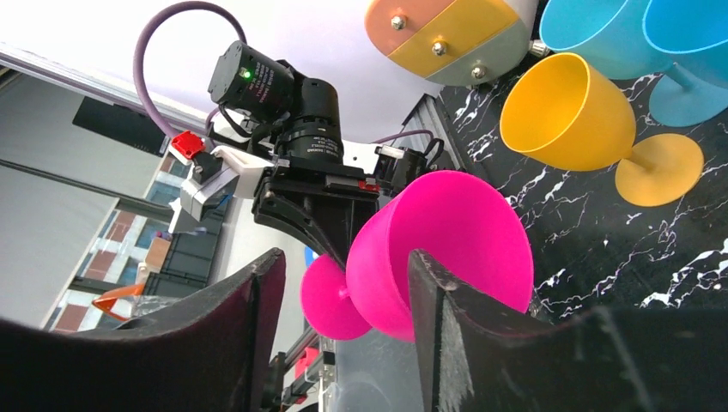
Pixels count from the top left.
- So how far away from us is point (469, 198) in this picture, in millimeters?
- 204 millimeters.
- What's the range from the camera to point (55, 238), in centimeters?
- 266.1 centimeters.
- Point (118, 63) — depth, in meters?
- 0.721 meters.
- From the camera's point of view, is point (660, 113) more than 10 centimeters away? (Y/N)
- Y.
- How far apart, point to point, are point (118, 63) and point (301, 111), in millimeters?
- 598 millimeters.
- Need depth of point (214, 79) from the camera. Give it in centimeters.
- 33.2 centimeters.
